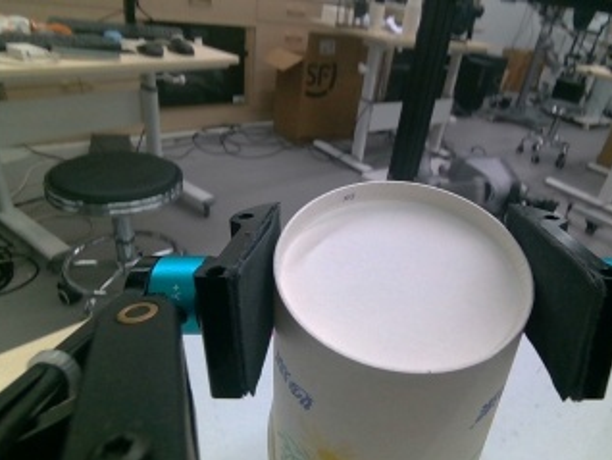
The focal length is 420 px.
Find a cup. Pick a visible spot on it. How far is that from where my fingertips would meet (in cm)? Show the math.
Where the fingertips would meet: at (394, 254), depth ≈ 11.2 cm
Cup: at (401, 260), depth ≈ 8.9 cm
Ahead = object depth − fingertip depth = 8.9 − 11.2 = -2.3 cm
Right of the fingertips ≈ -0.1 cm
Down from the fingertips ≈ 0.0 cm
Total distance = √(ahead² + right² + down²) = √((-2.3)² + (-0.1)² + 0.0²) = 2.3 cm
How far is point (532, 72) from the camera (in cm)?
388.0
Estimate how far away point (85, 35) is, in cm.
129.3
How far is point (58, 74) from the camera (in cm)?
103.5
